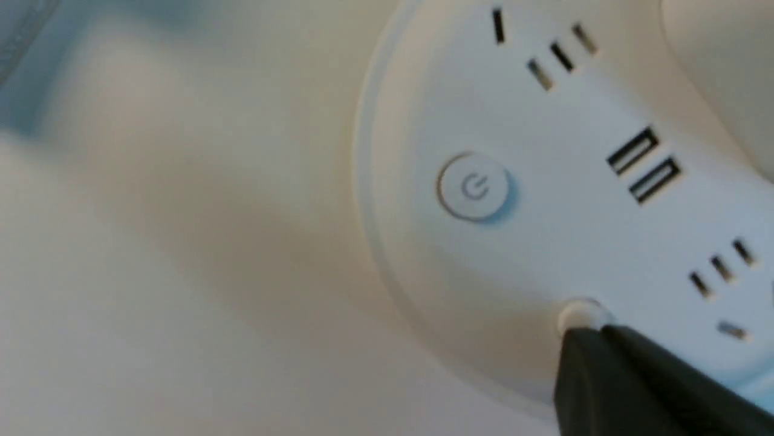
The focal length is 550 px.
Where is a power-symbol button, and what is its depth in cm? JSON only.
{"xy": [474, 186], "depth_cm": 13.4}
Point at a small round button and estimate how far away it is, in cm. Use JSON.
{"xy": [580, 313], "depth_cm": 13.6}
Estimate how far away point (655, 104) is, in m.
0.133
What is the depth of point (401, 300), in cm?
14.5
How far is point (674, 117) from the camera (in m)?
0.133
